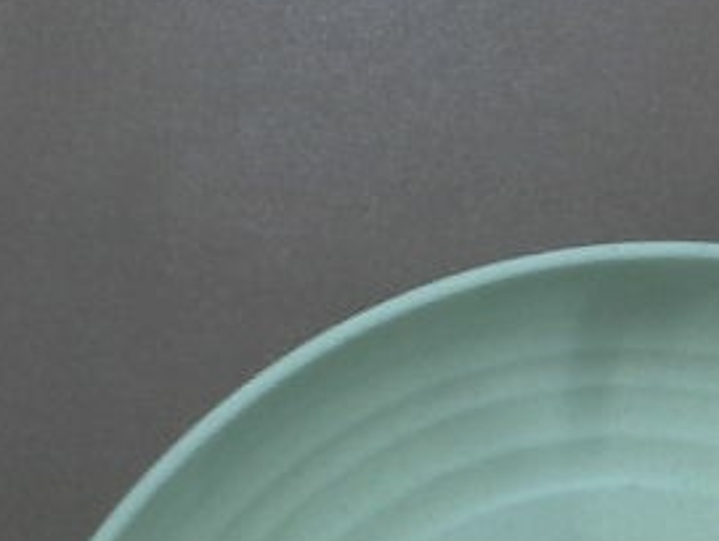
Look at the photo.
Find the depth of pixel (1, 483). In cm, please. 20.6
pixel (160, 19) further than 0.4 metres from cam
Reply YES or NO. NO
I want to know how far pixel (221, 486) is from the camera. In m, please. 0.190
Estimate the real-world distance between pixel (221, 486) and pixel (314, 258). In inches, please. 1.8
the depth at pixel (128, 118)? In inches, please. 8.4
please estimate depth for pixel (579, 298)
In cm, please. 20.1
